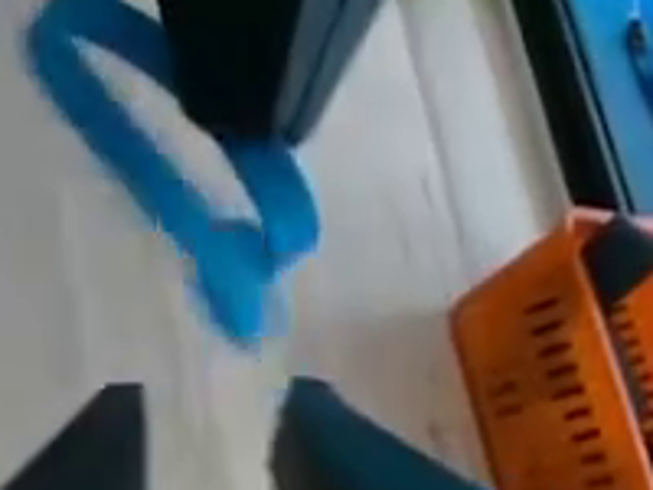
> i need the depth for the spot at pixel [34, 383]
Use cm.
about 24.5 cm
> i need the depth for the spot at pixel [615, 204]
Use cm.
about 47.9 cm
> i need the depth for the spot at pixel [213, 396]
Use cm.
about 28.9 cm
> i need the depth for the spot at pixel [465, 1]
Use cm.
about 48.9 cm
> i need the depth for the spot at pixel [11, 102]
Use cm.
about 27.1 cm
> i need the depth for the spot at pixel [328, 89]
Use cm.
about 11.8 cm
